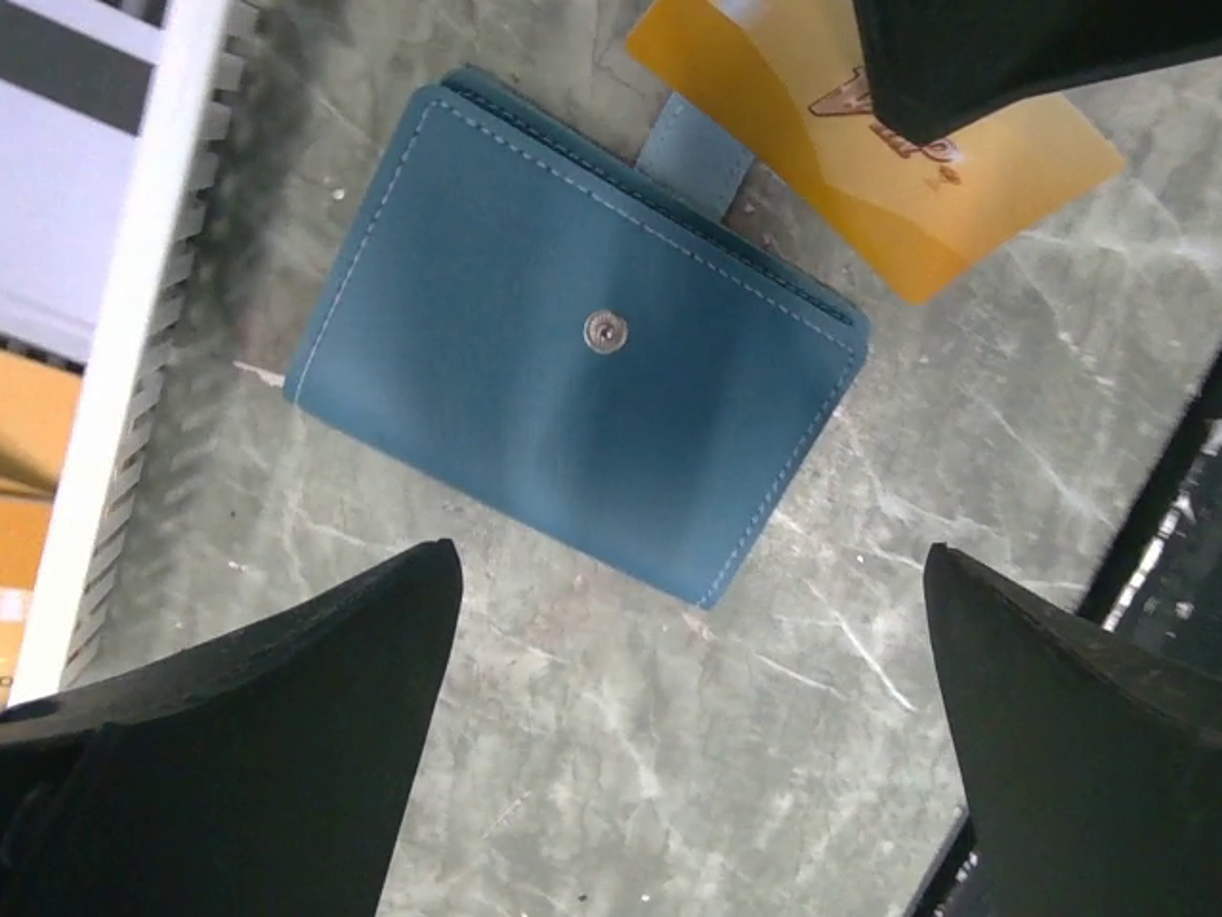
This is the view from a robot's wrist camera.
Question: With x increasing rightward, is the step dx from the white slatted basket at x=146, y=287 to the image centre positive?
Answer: yes

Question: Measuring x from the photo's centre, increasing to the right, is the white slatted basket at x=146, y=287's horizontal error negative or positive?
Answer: negative

